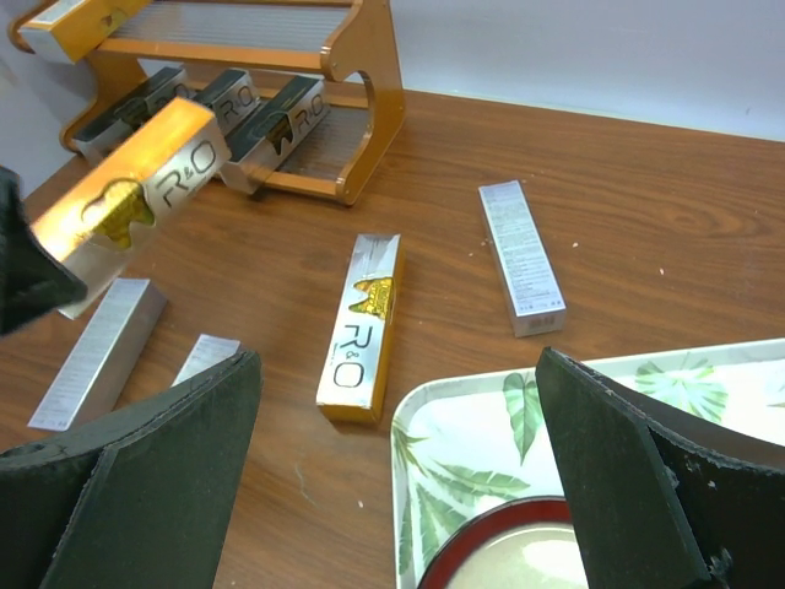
Which direction, right or left, gets the leaf-patterned tray at (470, 436) over to the gold-edged toothpaste carton at (350, 395)?
left
Would the fingertips stop short of being level with the leaf-patterned tray at (470, 436) if the gripper moved 6.3 inches the way it points? Write 1 for yes and 0 for no.
0
